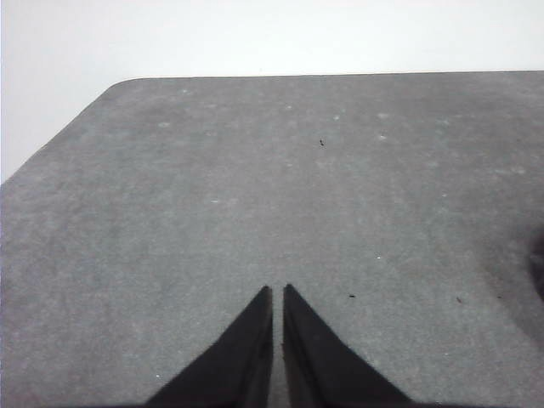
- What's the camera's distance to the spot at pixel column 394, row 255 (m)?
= 0.31
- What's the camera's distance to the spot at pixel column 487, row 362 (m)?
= 0.23
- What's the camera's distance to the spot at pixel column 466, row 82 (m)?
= 0.65
